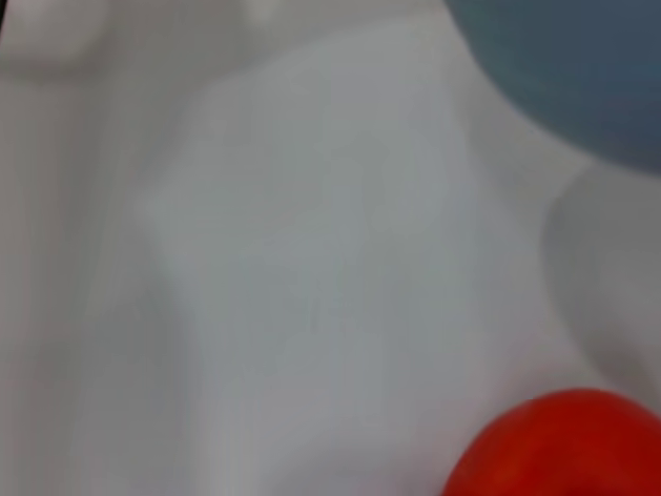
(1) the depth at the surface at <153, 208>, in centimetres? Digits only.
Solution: 29.1
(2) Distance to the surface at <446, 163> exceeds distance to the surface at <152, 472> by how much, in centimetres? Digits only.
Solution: 6.1
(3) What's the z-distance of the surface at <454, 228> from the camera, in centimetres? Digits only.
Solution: 26.9
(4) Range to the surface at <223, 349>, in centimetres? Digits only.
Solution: 25.0
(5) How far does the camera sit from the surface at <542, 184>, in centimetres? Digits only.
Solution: 27.7
